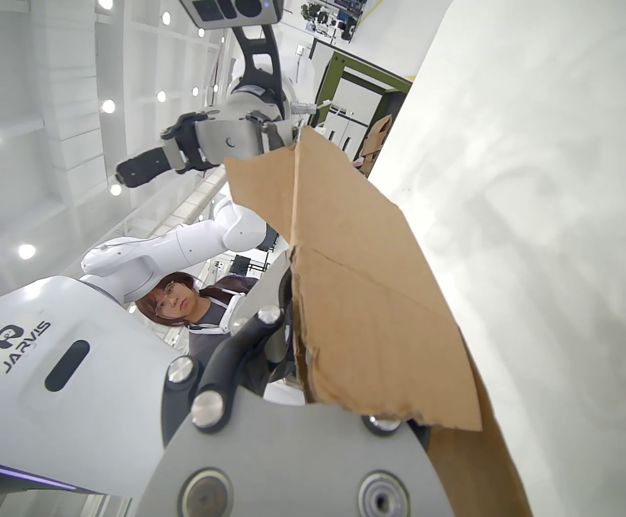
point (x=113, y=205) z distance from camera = 181.2 inches
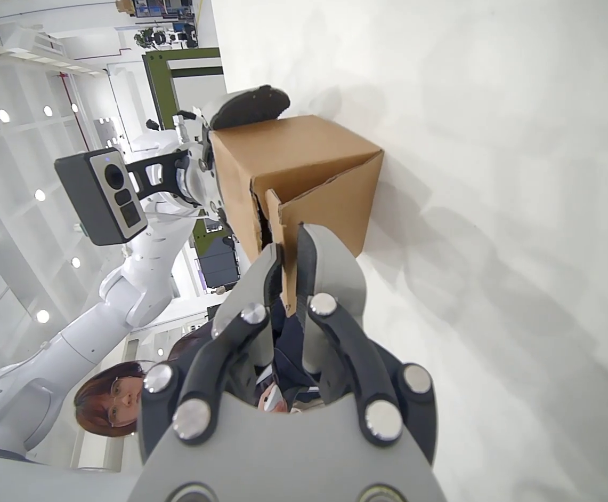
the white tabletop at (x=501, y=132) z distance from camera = 3.3 inches
